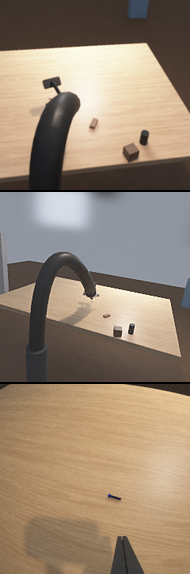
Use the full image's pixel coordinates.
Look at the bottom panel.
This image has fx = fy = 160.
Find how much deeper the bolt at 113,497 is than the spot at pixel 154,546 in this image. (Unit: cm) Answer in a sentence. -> The depth gap between the spot at pixel 154,546 and the farther bolt at 113,497 is 4.0 cm.
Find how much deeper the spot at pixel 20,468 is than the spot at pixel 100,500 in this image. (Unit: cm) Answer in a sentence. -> The depth gap between the spot at pixel 100,500 and the farther spot at pixel 20,468 is 4.1 cm.
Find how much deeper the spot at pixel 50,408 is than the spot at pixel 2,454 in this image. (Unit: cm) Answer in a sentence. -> The depth gap between the spot at pixel 2,454 and the farther spot at pixel 50,408 is 10.7 cm.
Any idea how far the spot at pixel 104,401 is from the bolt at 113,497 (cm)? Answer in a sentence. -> The distance of the spot at pixel 104,401 from the bolt at 113,497 is about 29.0 cm.
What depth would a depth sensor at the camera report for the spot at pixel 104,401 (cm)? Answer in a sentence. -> Seen from the camera, the spot at pixel 104,401 lies at a depth of 37.4 cm.
